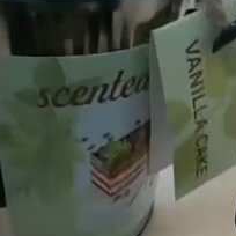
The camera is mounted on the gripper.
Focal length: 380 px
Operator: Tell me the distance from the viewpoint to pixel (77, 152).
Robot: 0.10 metres
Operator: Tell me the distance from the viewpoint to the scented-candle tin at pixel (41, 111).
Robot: 0.09 metres
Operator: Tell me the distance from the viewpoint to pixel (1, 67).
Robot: 0.09 metres
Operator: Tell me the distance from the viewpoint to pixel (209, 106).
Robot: 0.11 metres
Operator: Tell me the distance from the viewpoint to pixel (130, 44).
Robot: 0.09 metres
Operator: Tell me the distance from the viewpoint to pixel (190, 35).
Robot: 0.10 metres
